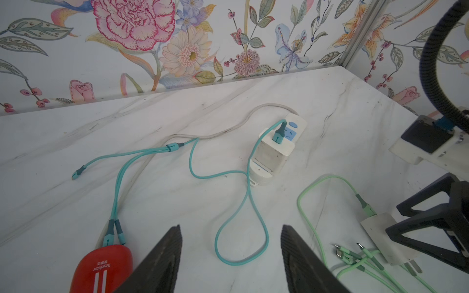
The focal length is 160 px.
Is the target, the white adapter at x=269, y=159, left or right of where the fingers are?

Right

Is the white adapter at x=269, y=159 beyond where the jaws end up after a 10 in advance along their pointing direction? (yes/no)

No

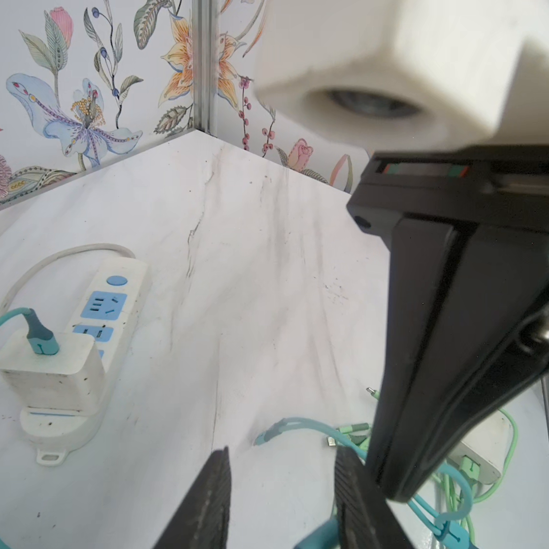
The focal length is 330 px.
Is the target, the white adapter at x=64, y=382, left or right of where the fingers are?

Left

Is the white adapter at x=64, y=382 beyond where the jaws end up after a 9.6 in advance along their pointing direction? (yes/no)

No

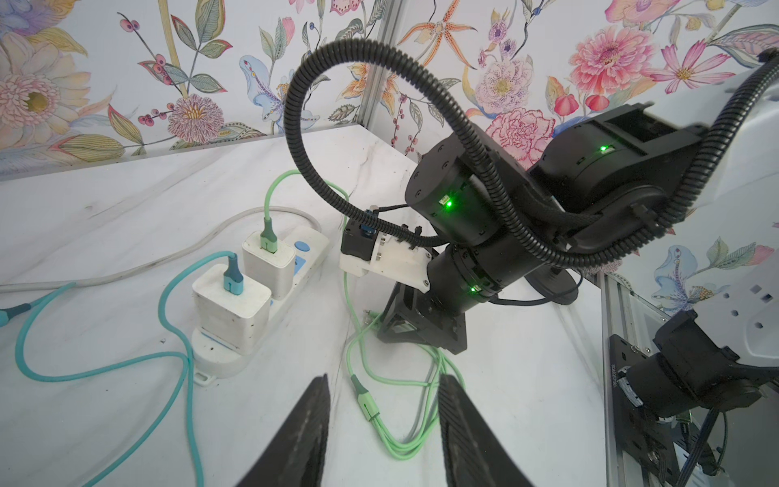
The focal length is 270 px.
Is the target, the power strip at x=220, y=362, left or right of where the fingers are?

Left

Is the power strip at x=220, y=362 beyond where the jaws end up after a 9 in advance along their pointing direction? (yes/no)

No

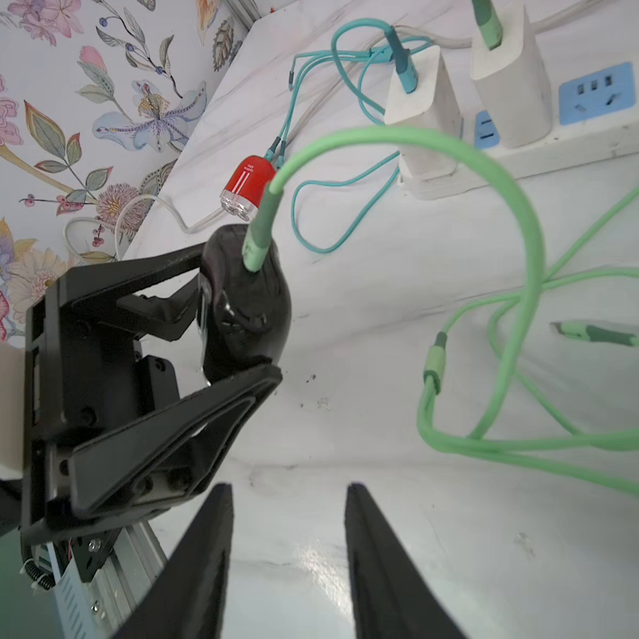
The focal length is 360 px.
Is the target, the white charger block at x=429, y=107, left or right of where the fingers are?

Right

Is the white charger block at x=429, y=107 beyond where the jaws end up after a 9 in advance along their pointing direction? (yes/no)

No

